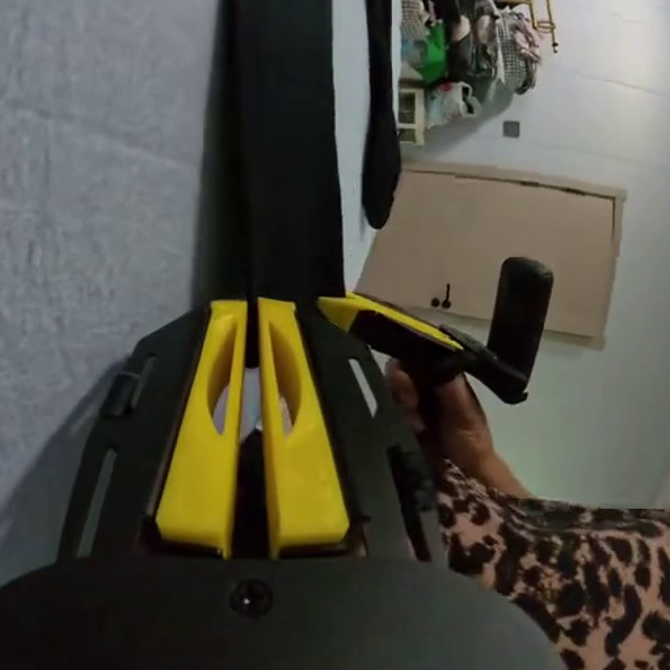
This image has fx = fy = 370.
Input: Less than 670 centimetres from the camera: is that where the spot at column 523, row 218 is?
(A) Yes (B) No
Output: (A) Yes
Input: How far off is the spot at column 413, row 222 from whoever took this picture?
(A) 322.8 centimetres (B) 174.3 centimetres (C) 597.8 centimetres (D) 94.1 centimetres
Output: (A) 322.8 centimetres
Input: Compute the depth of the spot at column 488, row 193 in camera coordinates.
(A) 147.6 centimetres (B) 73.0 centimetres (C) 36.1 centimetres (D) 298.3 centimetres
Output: (D) 298.3 centimetres
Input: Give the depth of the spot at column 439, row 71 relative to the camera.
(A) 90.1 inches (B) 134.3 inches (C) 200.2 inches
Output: (A) 90.1 inches
